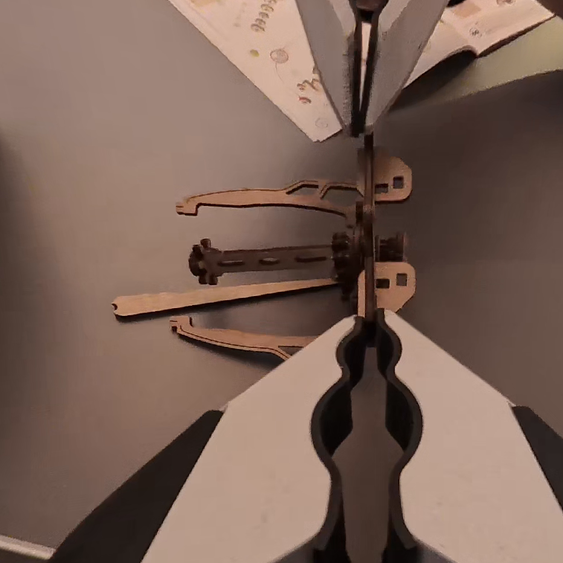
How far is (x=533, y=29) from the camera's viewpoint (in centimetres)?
36.1

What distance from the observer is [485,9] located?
360 millimetres

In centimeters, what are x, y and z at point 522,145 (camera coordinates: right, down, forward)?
(15.2, -8.3, 29.6)

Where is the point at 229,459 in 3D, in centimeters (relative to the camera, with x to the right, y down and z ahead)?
(-0.8, 3.1, 8.4)

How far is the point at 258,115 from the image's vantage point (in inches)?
10.88

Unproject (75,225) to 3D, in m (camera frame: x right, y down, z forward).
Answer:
(-0.080, -0.019, 0.228)

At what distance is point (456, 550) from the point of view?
0.060 m

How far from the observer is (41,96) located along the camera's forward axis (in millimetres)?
263

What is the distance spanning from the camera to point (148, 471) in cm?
8.4

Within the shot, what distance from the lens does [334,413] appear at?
0.098 meters

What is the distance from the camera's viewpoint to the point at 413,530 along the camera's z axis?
0.064 m

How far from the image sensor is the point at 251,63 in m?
0.295
